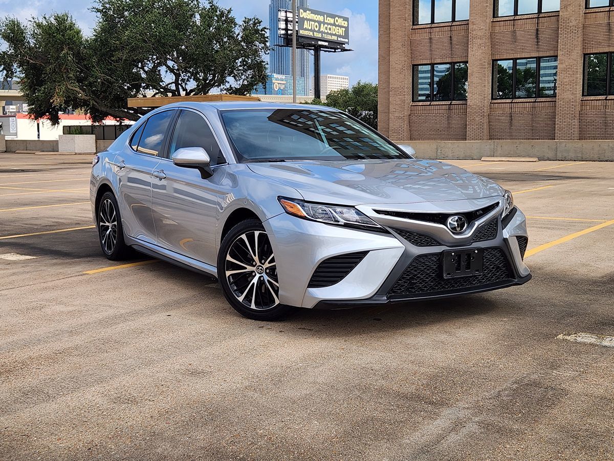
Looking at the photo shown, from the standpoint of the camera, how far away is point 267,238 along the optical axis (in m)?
5.14

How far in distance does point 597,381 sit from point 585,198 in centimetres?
1102

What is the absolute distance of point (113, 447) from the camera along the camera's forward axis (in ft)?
10.7

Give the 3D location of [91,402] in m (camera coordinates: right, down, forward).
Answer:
(-1.11, 0.88, 3.79)

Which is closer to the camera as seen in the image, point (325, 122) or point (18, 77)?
point (325, 122)

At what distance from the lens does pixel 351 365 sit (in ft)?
14.2

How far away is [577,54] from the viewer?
3419cm

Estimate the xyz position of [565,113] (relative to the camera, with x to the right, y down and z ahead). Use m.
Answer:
(12.12, -5.45, 34.66)

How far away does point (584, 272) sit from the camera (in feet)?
22.9

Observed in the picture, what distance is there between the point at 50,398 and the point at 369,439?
1709 mm

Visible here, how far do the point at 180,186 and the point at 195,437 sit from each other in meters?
3.13

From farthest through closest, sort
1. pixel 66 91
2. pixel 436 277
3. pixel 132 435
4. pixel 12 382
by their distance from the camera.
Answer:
pixel 66 91 > pixel 436 277 > pixel 12 382 > pixel 132 435

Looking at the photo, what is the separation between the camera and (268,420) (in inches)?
139

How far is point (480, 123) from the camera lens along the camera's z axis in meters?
36.9

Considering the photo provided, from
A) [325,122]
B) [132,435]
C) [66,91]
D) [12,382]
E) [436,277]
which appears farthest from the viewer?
[66,91]

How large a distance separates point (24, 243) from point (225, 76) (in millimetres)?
41155

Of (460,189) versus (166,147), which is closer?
(460,189)

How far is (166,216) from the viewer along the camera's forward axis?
20.9ft

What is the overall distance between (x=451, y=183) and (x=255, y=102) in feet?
6.89

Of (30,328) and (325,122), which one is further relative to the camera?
(325,122)

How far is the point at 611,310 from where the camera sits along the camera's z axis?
18.2 feet

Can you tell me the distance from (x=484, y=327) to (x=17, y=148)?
2220 inches

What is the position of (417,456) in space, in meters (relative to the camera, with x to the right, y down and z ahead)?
(0.47, 0.95, 3.12)
